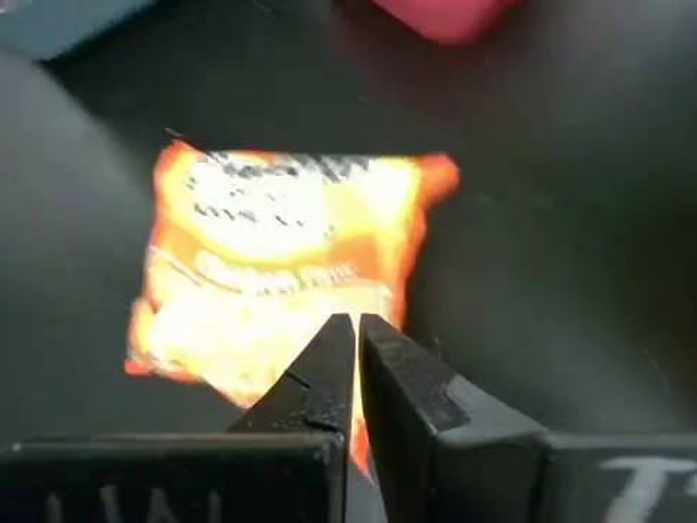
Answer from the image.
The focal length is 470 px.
Identify whichever of the spot at pixel (80,230) and the spot at pixel (628,366) lies farther from the camera.
A. the spot at pixel (628,366) B. the spot at pixel (80,230)
B

quick q: the spot at pixel (553,288) farther from cam than the spot at pixel (166,41)?
A. No B. Yes
A

I want to know how far the spot at pixel (263,295) is from the spot at pixel (553,288).
A. 21.4 cm B. 12.3 cm C. 7.1 cm
B

Checking: how far is the spot at pixel (148,390) from my camera right now?
A. 8.8 cm B. 14.3 cm C. 23.3 cm D. 37.8 cm
C

